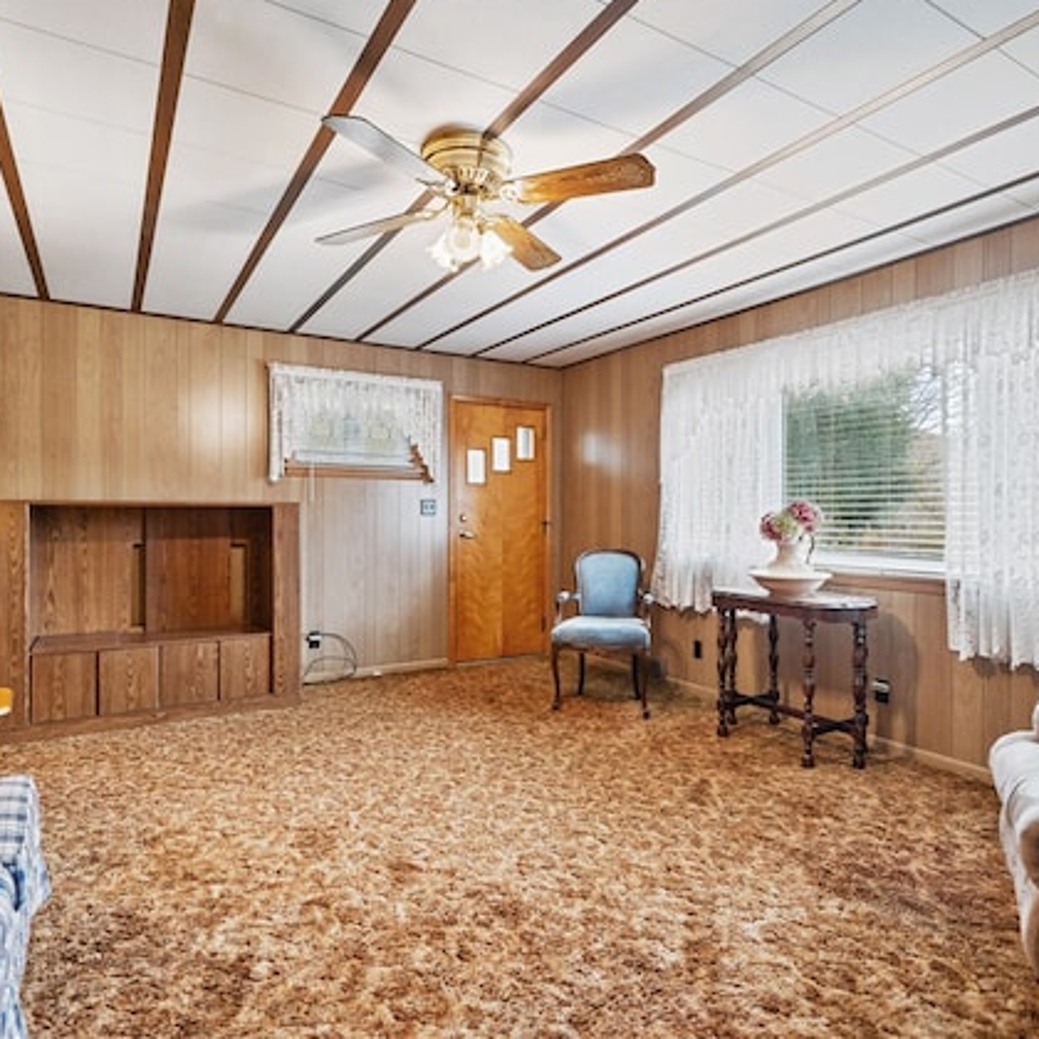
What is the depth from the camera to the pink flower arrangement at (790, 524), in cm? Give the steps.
Opposite edges: (758, 531), (822, 514)
Actual size across the line of sight ≈ 32.0 cm
Size in pixels = √((822 - 758)² + (531 - 514)²) = 66 px
Focal length ≈ 730 px
Depth = focal length × actual size / size in pixels = 730 × 32.0 / 66 = 353.9 cm
